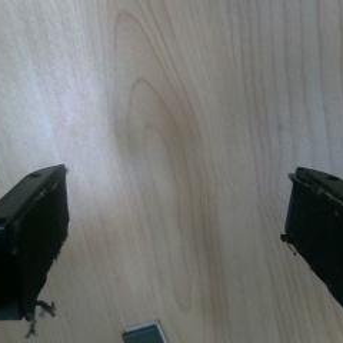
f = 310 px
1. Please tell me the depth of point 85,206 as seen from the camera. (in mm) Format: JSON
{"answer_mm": 156}
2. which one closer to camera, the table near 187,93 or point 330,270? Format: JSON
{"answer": "point 330,270"}
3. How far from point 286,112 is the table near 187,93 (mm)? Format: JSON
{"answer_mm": 47}
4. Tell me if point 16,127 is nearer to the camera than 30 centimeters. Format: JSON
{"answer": true}
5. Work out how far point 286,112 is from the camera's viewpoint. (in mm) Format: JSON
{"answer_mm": 150}
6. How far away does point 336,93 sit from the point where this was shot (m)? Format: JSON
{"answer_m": 0.149}
